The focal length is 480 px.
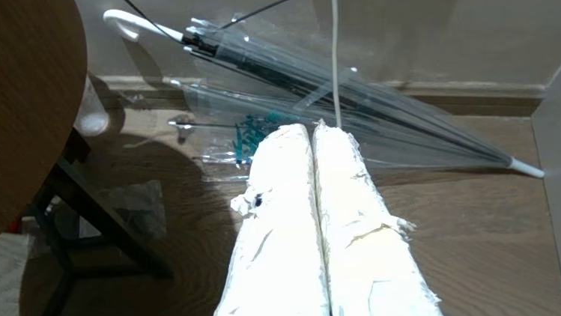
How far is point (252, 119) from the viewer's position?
775 millimetres

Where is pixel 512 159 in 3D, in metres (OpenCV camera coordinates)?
(0.372, 0.004, 0.782)

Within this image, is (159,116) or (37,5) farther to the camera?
(159,116)

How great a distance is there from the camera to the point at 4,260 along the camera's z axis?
750 mm

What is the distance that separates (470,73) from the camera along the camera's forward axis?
2.578 ft

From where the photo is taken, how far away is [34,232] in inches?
30.04

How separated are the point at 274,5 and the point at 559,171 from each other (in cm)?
50.1

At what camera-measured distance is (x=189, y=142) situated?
83.9 centimetres

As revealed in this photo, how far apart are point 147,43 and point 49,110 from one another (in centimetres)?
43.7

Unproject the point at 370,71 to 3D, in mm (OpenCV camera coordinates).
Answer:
(146, -140, 797)

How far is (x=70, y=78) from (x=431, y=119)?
22.24 inches

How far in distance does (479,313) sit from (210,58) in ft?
1.80

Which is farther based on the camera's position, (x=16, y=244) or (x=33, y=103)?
(x=16, y=244)

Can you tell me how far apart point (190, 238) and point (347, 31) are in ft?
1.31

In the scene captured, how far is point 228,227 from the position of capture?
0.77 metres

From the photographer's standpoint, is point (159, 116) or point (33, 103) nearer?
point (33, 103)

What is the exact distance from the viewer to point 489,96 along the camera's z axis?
2.697ft

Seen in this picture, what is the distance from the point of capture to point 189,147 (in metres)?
0.83

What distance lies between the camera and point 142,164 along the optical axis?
82.5cm

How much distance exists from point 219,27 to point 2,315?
548 millimetres

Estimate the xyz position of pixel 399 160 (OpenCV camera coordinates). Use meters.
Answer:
(0.190, 0.005, 0.782)
